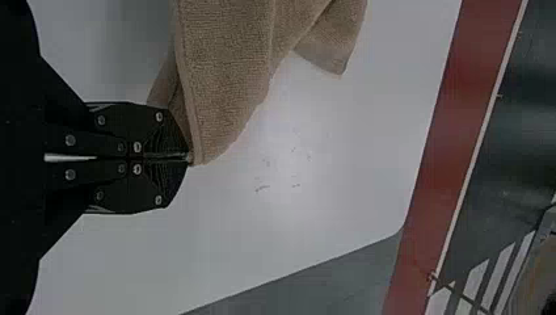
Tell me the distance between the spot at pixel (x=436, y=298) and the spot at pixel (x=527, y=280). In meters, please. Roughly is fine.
3.9
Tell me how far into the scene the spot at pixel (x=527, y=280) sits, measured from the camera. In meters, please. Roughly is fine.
5.4
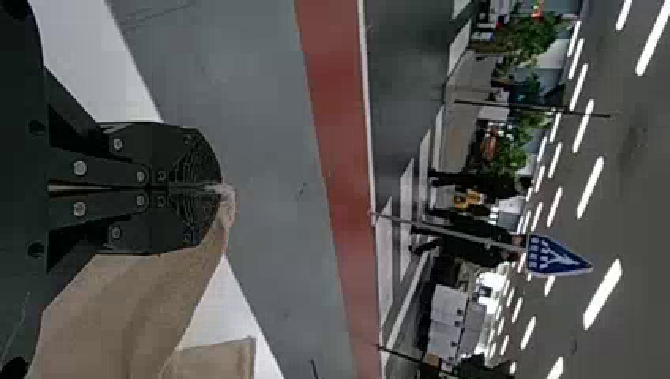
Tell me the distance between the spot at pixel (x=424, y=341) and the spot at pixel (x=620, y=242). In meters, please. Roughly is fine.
6.1
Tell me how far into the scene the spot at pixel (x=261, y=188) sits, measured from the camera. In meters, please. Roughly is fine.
2.0
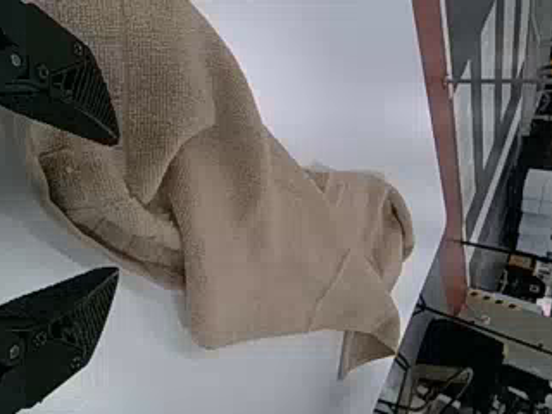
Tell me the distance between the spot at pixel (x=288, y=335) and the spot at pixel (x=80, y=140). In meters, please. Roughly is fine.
0.3
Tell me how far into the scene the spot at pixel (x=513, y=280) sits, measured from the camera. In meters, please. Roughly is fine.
9.4
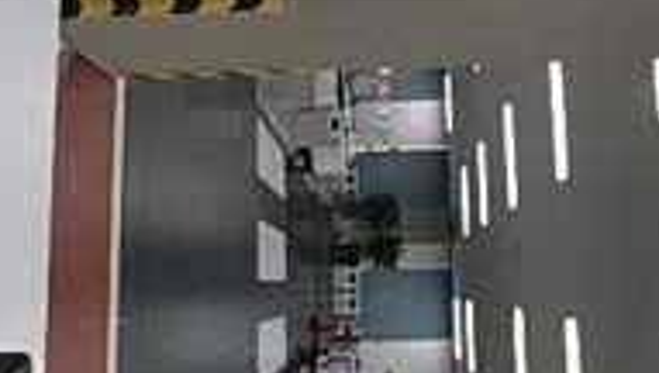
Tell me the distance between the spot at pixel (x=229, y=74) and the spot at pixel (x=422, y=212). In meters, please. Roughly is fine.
7.4
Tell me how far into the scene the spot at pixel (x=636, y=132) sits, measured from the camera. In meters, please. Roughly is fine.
4.7
